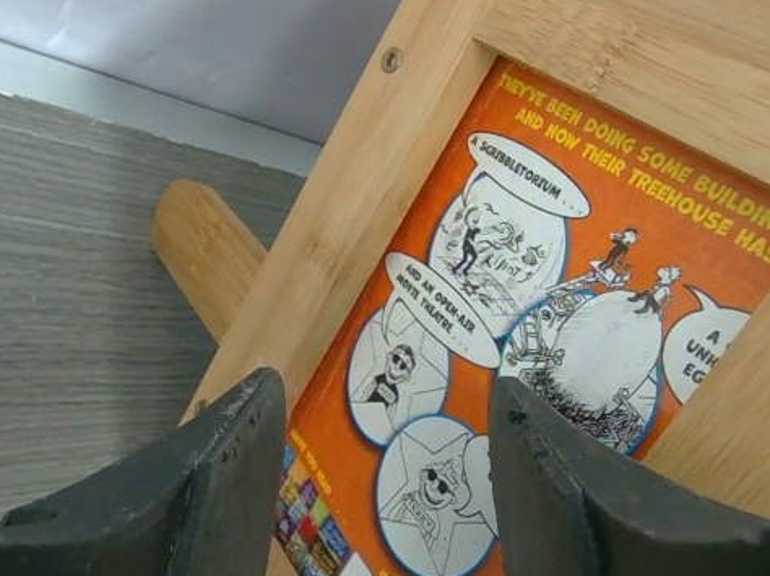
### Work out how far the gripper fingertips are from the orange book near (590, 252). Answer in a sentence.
The orange book near (590, 252) is located 5.2 cm from the end effector's fingertips.

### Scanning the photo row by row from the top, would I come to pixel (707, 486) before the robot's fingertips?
No.

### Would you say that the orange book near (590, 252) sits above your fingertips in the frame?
Yes.

